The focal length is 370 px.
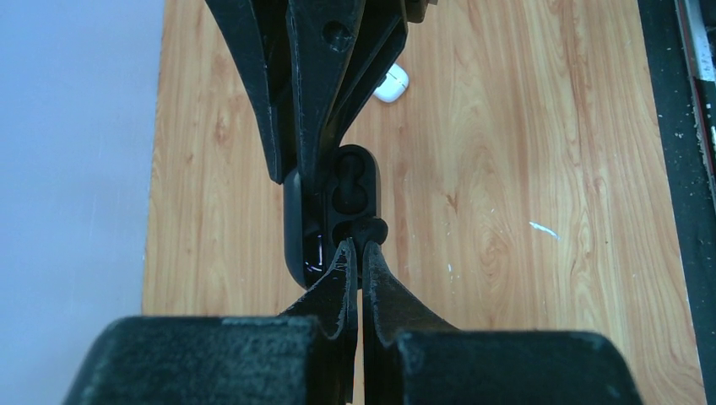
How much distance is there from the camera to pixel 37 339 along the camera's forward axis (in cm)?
45.5

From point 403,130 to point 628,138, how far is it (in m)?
0.24

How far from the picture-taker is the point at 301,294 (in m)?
0.48

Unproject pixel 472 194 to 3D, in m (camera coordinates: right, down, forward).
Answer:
(0.121, -0.013, 0.412)

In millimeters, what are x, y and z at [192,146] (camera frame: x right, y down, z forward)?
(-278, -97, 589)

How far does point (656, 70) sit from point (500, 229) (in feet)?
0.73

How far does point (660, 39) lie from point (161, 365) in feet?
1.63

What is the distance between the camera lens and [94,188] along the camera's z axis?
533 mm

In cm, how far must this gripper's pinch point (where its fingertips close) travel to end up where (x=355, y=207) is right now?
2.1

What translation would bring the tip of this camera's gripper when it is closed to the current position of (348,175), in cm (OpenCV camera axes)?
(-0.6, -3.1, 1.4)

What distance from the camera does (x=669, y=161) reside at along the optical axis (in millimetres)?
348

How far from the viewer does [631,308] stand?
340 mm

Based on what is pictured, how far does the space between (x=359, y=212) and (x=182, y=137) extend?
0.54 m

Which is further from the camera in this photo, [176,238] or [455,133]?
[176,238]

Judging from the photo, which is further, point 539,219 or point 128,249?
point 128,249

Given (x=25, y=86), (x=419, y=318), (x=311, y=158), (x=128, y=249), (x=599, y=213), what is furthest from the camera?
(x=128, y=249)

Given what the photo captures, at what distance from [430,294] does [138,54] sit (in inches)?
24.36

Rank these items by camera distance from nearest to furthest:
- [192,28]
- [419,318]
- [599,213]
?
[419,318], [599,213], [192,28]

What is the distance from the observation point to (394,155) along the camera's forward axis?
17.90 inches

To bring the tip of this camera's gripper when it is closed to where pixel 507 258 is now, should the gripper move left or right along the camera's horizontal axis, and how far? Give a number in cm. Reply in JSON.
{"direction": "right", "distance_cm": 15.3}

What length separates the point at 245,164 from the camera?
542mm

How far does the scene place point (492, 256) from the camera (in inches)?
15.50

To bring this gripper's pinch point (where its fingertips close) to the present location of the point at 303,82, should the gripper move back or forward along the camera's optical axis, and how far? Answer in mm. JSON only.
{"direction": "back", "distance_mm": 35}

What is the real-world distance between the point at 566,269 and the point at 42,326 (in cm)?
62.8

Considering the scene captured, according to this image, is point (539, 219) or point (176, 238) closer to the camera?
point (539, 219)

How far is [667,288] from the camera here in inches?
13.07

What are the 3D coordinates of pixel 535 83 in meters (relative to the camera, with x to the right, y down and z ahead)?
(0.190, -0.136, 0.403)
